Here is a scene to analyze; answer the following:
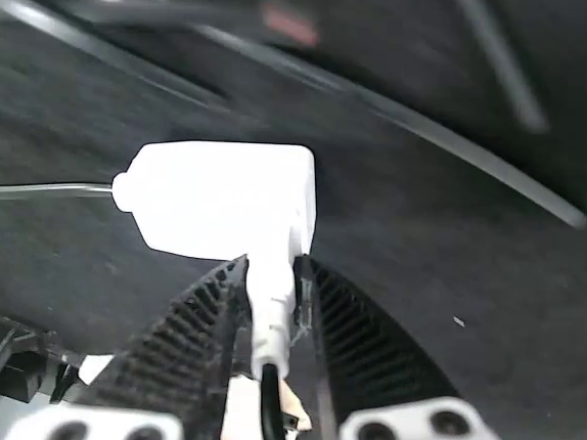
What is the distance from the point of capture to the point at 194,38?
110mm

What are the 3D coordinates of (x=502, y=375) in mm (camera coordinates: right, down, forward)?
(87, 64, 194)

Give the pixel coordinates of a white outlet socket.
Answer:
[225,201]

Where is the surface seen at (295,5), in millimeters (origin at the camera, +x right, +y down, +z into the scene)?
(0, -46, 99)

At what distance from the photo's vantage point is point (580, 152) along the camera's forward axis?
111 millimetres

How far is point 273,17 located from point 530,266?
0.345 ft

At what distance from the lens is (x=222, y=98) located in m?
0.121

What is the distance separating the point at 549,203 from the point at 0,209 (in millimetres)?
189

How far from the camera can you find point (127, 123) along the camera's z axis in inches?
5.26

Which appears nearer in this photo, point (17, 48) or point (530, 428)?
point (17, 48)

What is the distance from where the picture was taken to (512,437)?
239 millimetres

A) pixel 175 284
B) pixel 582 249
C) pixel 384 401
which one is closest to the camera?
pixel 384 401

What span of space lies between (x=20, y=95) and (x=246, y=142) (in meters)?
0.067

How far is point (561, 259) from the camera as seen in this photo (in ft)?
0.452

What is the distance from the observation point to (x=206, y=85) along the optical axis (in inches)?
4.68

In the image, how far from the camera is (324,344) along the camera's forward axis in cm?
9.9

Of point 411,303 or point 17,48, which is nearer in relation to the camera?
point 17,48

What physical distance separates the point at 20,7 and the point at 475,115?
11.4 centimetres
